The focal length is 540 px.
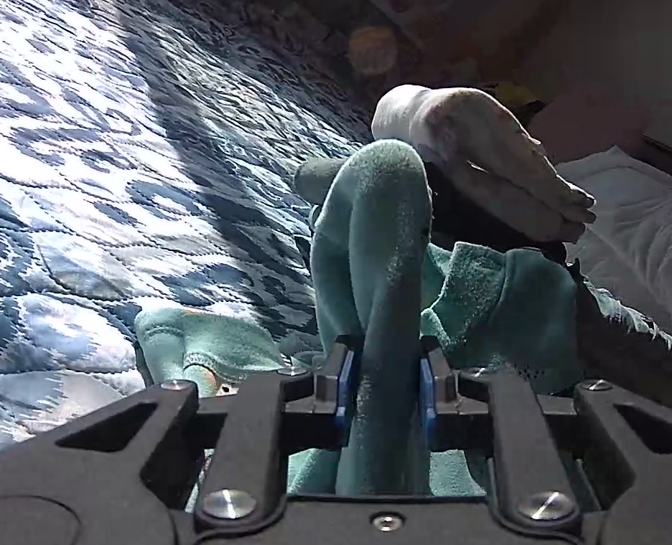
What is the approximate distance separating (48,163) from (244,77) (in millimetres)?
702

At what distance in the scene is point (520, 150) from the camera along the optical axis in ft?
1.470

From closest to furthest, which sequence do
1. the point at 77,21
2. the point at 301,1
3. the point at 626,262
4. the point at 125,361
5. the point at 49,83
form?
1. the point at 125,361
2. the point at 49,83
3. the point at 77,21
4. the point at 626,262
5. the point at 301,1

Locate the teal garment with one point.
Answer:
(386, 264)

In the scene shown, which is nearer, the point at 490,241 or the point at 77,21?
the point at 490,241

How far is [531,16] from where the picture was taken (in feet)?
5.779

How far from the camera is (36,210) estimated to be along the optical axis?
0.262 m

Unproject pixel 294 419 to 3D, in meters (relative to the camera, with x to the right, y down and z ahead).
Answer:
(-0.008, 0.029, 0.102)

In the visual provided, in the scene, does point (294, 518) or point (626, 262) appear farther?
point (626, 262)

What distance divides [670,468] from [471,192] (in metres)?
0.406

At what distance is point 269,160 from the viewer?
0.634m

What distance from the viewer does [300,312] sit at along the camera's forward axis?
389 millimetres

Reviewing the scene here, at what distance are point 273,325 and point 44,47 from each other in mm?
350

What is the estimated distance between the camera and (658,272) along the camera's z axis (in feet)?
2.921

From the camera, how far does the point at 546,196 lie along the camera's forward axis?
479 millimetres

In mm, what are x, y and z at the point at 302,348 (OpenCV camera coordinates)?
(-22, 50, 353)

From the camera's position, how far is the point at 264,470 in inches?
2.87

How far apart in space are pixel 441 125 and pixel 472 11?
5.073 ft
